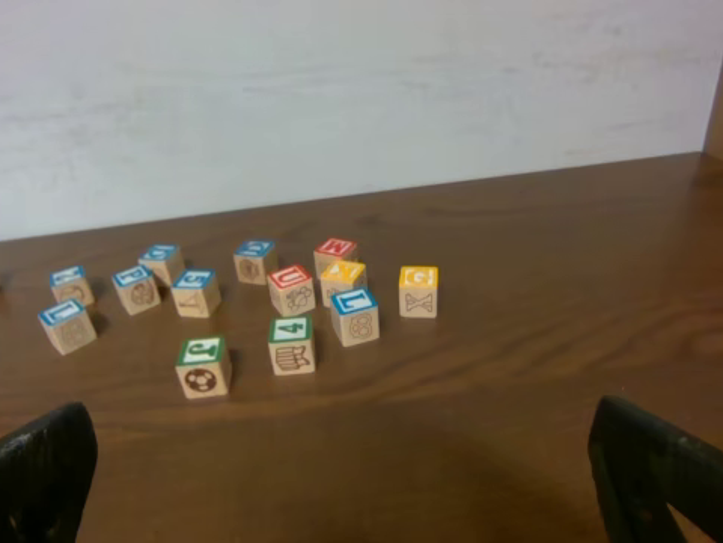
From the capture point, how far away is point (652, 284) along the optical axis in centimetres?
42.5

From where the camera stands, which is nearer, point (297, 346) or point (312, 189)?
point (297, 346)

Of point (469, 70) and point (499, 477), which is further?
point (469, 70)

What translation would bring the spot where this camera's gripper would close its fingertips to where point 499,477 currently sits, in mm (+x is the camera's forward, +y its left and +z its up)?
(179, -81, -79)

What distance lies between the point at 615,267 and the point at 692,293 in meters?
0.060

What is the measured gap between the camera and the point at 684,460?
7.1 centimetres

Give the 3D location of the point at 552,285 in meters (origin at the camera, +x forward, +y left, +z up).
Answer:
(0.430, -0.163, -0.012)

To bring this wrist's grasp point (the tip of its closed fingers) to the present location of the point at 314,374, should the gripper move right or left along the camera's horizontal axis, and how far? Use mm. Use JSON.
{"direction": "left", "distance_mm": 29}

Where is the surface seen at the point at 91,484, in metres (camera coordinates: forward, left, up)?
(0.084, 0.048, -0.038)

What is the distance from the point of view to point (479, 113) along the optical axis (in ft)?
1.963

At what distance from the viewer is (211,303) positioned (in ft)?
1.379

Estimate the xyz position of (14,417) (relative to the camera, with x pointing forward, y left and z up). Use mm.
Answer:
(332, 247, -103)

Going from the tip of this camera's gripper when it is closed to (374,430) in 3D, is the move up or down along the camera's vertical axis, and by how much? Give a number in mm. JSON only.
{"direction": "down", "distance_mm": 64}

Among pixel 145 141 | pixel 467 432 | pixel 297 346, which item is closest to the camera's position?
pixel 467 432

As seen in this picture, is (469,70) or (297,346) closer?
(297,346)

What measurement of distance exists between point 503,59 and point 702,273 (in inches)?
12.18

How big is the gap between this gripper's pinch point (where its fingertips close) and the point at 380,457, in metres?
0.209

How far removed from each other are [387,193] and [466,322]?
0.888 feet

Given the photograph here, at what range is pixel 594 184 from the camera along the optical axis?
603mm

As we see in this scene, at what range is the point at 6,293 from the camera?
479 mm

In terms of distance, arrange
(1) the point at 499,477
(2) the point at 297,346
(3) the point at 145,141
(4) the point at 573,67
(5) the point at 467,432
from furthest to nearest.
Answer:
(4) the point at 573,67 → (3) the point at 145,141 → (2) the point at 297,346 → (5) the point at 467,432 → (1) the point at 499,477

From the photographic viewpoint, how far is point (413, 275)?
40.0 centimetres

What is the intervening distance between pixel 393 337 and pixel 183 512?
190 millimetres

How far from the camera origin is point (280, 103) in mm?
554

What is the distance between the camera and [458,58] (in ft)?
1.839

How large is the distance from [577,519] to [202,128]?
0.510 m

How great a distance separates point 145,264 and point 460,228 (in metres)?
0.322
